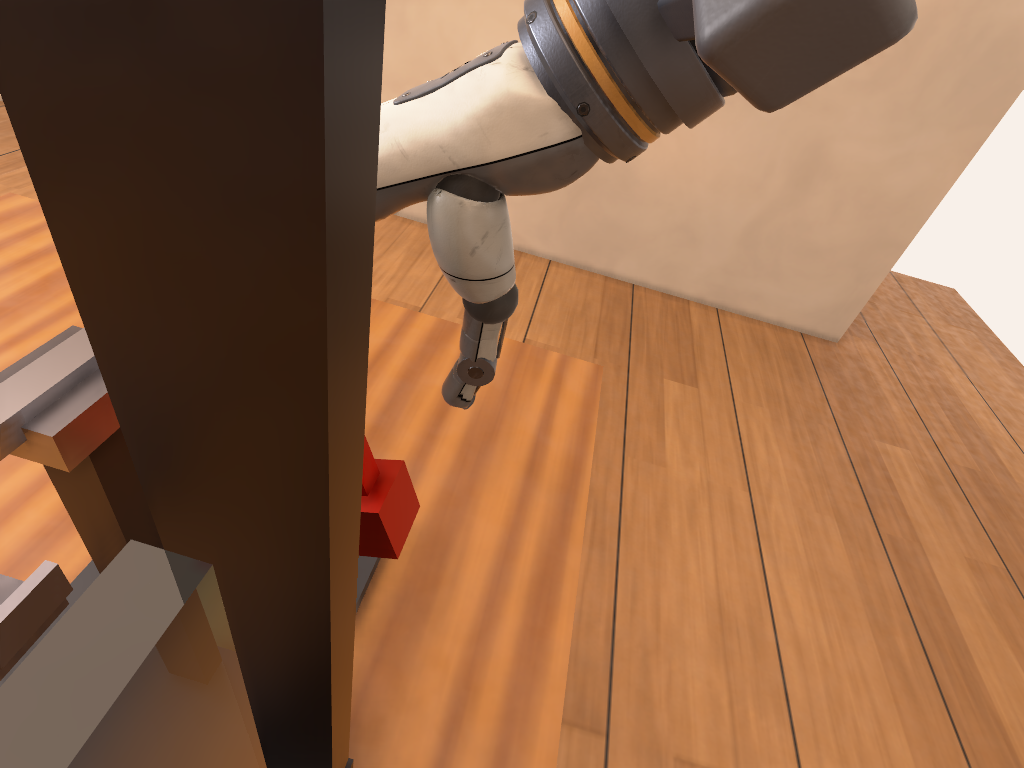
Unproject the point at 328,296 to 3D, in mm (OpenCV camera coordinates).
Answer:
(-31, -15, 92)

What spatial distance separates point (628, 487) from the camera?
5.471 feet

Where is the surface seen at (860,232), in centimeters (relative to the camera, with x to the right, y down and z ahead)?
(147.5, -64.1, 232.9)

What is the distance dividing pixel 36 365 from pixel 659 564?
4.889 feet

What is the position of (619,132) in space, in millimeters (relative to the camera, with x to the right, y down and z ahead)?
(33, -76, 167)

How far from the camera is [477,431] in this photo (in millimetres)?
565

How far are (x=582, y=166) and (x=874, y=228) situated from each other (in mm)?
2666

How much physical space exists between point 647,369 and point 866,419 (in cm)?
91.7

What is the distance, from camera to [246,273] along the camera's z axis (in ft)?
0.301

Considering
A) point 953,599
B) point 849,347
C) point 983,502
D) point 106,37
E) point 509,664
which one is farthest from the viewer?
point 849,347

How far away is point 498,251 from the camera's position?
193mm

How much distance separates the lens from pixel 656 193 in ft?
7.863

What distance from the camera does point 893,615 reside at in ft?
4.968

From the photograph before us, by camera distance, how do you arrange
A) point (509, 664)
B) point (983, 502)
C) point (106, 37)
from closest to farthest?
1. point (106, 37)
2. point (509, 664)
3. point (983, 502)

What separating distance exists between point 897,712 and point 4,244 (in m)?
1.892

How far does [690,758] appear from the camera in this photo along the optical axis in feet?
3.729

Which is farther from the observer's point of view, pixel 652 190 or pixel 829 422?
pixel 652 190

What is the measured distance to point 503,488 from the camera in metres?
0.516

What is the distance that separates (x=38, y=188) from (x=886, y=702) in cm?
175.8

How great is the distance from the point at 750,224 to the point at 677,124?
2509 mm

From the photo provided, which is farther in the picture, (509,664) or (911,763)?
(911,763)

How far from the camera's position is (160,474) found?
0.440ft
